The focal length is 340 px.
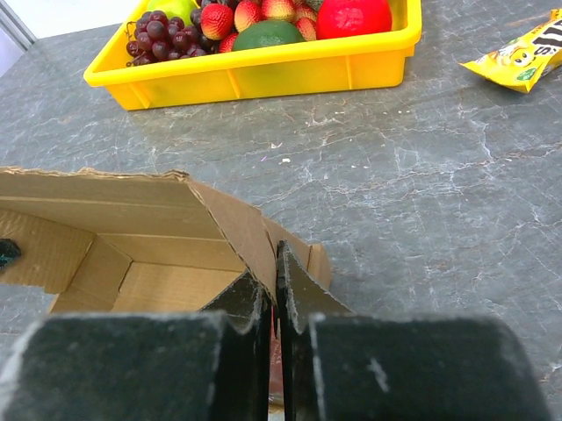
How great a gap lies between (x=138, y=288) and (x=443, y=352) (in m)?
0.288

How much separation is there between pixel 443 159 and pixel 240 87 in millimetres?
222

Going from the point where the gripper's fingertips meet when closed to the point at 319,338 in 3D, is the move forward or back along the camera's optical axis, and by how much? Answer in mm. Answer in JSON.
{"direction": "back", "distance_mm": 116}

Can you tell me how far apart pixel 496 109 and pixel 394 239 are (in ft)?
0.521

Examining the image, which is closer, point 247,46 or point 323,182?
point 323,182

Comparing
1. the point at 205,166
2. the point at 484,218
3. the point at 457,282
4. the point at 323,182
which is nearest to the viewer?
the point at 457,282

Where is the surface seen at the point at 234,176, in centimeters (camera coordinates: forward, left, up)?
(33.1, 4.4, 3.3)

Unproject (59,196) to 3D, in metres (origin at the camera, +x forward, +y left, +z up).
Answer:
(0.164, 0.106, 0.007)

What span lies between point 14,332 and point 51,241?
0.439 ft

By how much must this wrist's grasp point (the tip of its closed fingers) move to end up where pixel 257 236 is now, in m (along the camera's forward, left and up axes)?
(-0.032, 0.005, 0.010)

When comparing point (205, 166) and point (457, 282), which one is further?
point (205, 166)

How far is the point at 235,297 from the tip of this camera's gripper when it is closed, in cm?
6.1

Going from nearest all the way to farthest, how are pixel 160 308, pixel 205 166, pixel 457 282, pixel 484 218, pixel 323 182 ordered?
pixel 457 282 < pixel 484 218 < pixel 160 308 < pixel 323 182 < pixel 205 166

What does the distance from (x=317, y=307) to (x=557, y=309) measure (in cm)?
19.9

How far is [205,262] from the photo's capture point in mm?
260

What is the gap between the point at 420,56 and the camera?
0.363 m

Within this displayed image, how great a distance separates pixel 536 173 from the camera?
0.832 ft

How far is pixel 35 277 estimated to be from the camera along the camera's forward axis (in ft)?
0.716

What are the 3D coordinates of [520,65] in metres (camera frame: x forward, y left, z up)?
(0.293, -0.208, 0.126)

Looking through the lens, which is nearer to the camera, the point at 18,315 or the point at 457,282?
the point at 457,282

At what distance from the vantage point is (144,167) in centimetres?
37.3

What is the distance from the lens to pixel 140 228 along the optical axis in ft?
0.695

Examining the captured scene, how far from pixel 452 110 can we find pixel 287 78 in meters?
0.162

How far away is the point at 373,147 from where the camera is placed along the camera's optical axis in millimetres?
307

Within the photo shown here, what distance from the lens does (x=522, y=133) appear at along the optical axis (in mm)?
276

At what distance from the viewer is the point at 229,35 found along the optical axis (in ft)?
1.317

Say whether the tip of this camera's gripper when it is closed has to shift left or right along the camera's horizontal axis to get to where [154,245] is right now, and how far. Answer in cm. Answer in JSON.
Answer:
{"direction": "left", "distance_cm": 8.7}
